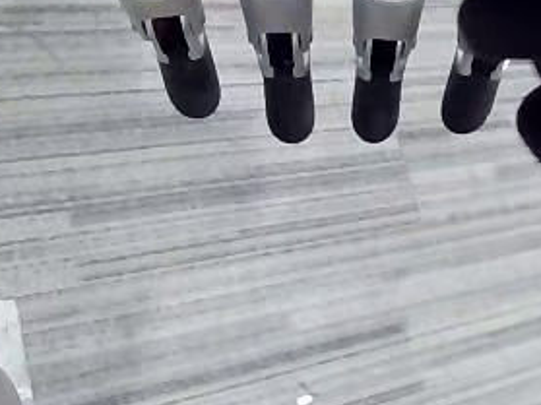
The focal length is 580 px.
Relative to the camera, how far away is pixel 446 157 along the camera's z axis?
0.70 m

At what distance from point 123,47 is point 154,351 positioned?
0.31 m

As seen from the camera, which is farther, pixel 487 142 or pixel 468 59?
pixel 487 142

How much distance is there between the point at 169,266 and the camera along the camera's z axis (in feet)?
2.01

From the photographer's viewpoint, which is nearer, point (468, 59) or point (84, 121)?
point (468, 59)

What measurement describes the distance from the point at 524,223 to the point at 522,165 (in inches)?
3.15

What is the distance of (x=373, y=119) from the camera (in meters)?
0.19

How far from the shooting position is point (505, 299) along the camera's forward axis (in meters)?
0.66

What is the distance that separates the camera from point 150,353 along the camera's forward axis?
1.929 feet

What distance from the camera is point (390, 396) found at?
0.61 metres

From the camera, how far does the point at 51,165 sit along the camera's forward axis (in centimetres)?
61.8

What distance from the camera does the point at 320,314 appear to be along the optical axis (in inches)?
24.51

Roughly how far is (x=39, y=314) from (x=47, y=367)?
47mm

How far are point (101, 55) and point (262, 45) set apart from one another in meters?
0.53

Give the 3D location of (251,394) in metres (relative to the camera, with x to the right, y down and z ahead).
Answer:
(-0.017, 0.189, 0.591)

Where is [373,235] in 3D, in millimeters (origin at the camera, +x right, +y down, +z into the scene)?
(115, 38, 657)

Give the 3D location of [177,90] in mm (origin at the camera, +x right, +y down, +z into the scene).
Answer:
(-26, -32, 179)

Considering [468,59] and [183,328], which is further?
[183,328]

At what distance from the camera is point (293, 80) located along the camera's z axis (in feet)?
0.56

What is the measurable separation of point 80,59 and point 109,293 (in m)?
0.24

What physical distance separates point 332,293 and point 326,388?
0.321 feet
